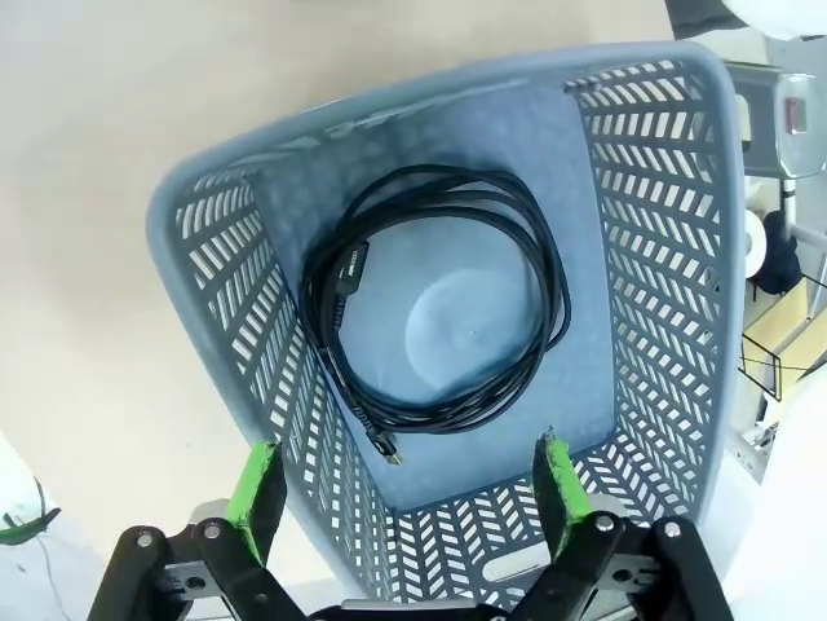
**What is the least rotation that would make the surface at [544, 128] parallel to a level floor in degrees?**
0

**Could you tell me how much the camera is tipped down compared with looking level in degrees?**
66

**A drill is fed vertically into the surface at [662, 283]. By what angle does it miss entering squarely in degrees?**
88

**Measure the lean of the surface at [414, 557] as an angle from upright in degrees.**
7

